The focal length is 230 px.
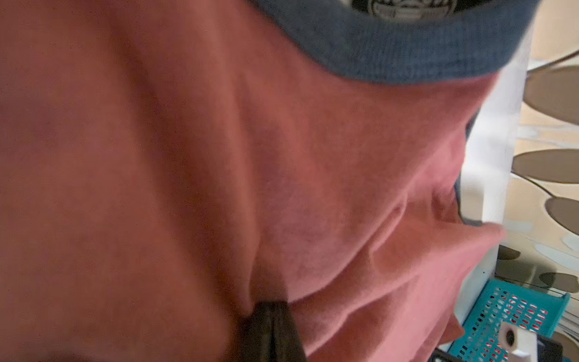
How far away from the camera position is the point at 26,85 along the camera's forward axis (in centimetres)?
4.8

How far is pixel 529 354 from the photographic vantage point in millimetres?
329

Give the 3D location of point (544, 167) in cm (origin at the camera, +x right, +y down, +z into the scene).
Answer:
(34.4, -1.7, 34.1)

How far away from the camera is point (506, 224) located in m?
0.493

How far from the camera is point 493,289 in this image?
53.1 cm

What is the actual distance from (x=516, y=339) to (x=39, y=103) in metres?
0.515

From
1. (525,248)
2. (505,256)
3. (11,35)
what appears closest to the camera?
(11,35)

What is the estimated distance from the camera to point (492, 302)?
51.9 cm

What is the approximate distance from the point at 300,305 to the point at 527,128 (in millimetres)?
368

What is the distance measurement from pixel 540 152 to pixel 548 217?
15.9 centimetres

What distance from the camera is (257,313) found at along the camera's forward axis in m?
0.085

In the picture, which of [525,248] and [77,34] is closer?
[77,34]

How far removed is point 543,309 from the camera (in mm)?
474

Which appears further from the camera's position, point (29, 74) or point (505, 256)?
point (505, 256)

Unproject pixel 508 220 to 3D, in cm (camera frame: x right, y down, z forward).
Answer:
(41.9, 7.2, 47.9)

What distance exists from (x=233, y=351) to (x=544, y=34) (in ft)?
1.103

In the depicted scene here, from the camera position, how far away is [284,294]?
0.315 feet

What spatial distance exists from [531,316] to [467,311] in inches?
3.93

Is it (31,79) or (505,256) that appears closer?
(31,79)

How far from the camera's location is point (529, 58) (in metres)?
0.245

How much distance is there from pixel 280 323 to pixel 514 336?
17.35 inches

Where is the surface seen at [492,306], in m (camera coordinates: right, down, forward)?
(0.423, 0.245, 0.517)

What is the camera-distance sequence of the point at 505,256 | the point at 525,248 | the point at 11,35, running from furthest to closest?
the point at 505,256
the point at 525,248
the point at 11,35
